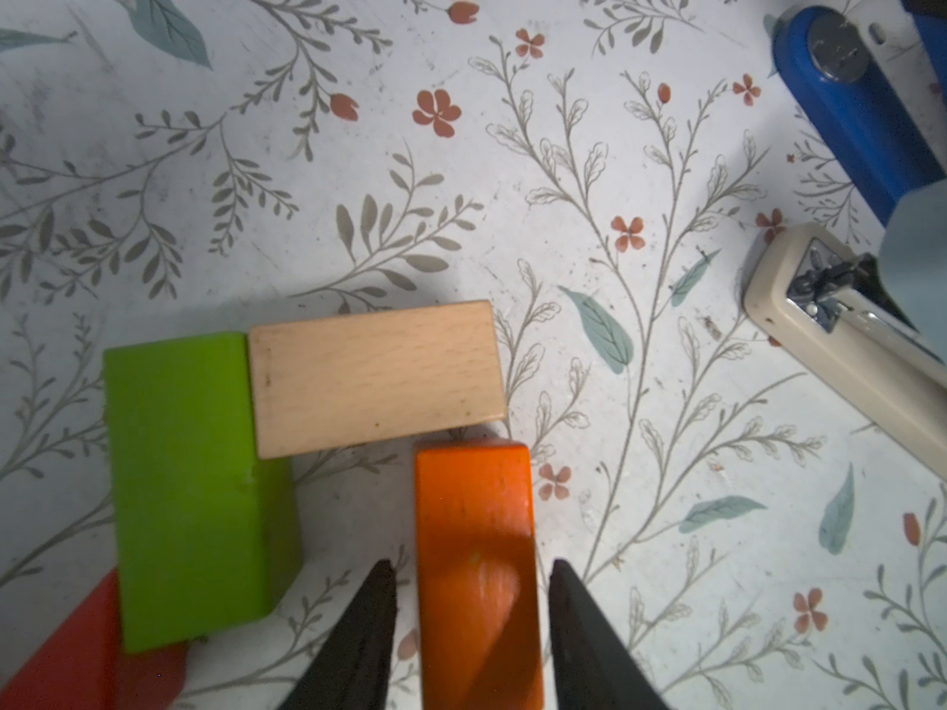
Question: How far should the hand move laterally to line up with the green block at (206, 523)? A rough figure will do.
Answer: 6 cm to the left

